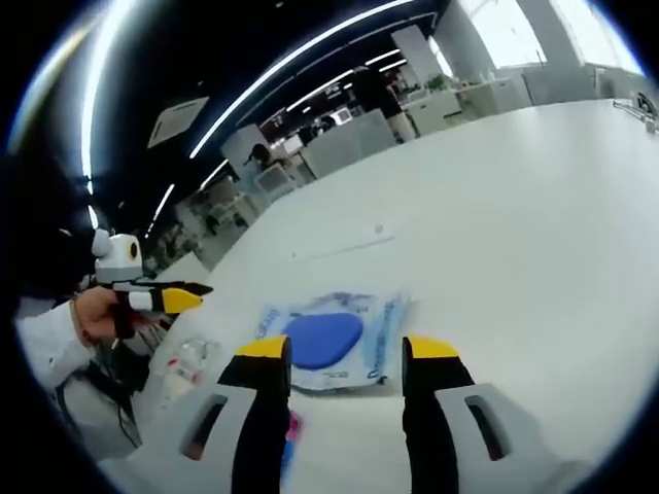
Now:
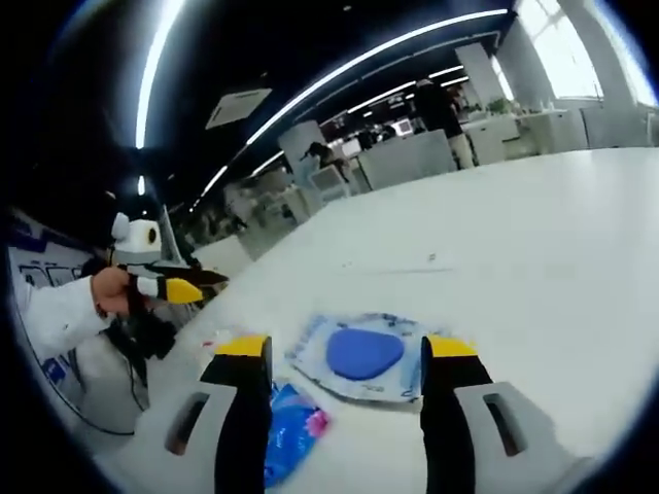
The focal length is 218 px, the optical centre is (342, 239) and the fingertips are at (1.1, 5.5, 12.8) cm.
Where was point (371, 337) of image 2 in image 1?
[326, 320]
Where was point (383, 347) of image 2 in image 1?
[340, 328]
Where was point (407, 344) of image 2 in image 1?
[364, 320]
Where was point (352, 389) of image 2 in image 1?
[314, 380]
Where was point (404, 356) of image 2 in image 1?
[363, 334]
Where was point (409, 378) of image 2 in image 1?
[372, 357]
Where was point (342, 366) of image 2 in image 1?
[301, 358]
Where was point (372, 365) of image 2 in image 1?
[331, 350]
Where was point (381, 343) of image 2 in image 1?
[338, 324]
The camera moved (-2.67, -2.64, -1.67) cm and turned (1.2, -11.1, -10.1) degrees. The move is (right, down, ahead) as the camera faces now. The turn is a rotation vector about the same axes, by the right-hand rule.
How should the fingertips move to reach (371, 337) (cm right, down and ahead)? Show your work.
In image 1: (326, 320)
Lens distortion: too large to triangulate
Estimated depth ≈ 26.4 cm
Right of the camera ≈ 3.8 cm
Down from the camera ≈ 12.8 cm
Offset = (right, down, depth) − fingertips = (3.8, 12.8, 26.4) − (1.1, 5.5, 12.8) = (2.7, 7.3, 13.6) cm
Between the fingers? no
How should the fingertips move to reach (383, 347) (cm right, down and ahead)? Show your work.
In image 1: (340, 328)
Lens distortion: too large to triangulate
Estimated depth ≈ 23.9 cm
Right of the camera ≈ 5.0 cm
Down from the camera ≈ 13.1 cm
Offset = (right, down, depth) − fingertips = (5.0, 13.1, 23.9) − (1.1, 5.5, 12.8) = (3.9, 7.6, 11.1) cm
Between the fingers? no
